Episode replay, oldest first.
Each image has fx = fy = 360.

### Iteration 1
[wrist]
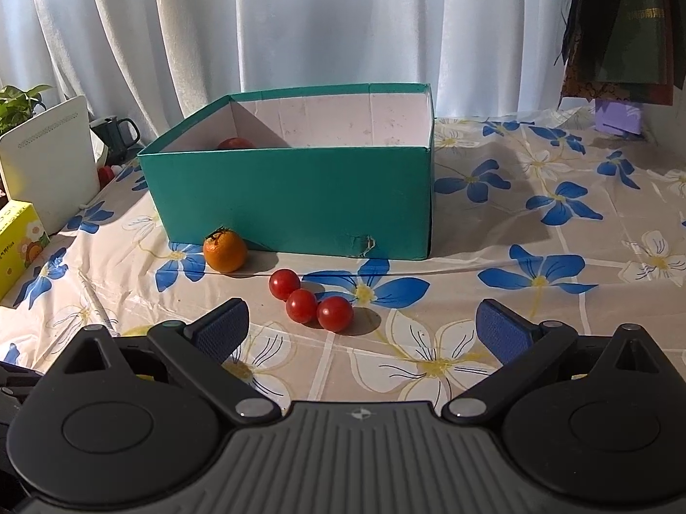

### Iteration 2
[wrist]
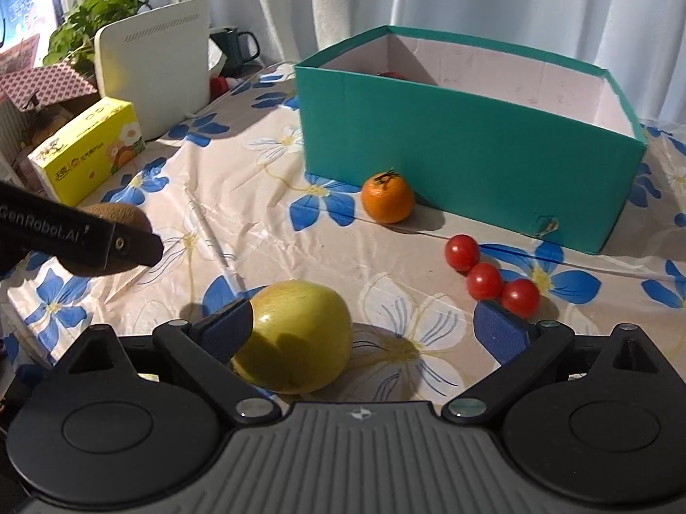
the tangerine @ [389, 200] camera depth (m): 0.27
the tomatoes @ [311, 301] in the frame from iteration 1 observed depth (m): 0.26
